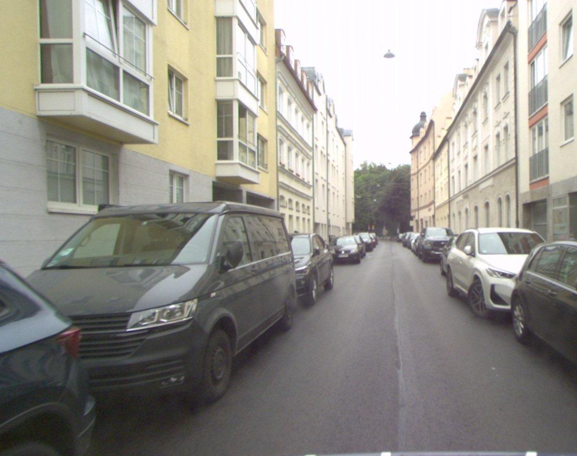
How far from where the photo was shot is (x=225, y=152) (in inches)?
689

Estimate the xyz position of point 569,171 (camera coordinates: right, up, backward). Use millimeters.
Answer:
(9140, 1890, -12431)

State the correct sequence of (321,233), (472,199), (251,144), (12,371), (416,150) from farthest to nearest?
1. (416,150)
2. (321,233)
3. (472,199)
4. (251,144)
5. (12,371)

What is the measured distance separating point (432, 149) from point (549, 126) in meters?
46.2

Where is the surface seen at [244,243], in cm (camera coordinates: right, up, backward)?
(-48, -19, -559)

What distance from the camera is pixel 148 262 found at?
20.0 feet

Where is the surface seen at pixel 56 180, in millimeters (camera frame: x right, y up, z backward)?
(-3880, 810, -8686)

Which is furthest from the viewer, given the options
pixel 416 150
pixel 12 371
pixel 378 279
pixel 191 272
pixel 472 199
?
pixel 416 150

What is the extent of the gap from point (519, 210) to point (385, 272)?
6.90 metres

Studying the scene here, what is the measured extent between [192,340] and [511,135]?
19745 mm

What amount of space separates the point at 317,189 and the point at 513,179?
17.1 m

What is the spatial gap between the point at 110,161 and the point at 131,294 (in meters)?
6.55

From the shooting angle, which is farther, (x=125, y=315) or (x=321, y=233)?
(x=321, y=233)

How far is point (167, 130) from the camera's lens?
474 inches

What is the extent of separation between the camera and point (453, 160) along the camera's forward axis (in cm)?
3850

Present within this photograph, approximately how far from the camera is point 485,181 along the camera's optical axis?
24580 mm

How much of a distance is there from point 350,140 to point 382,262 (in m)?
34.6

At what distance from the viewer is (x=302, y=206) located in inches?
1105

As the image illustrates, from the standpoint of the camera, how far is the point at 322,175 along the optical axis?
37.0 meters

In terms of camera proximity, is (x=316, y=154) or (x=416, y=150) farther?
(x=416, y=150)

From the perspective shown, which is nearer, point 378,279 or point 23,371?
point 23,371

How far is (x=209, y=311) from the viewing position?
4365mm

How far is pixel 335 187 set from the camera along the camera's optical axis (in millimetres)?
43880
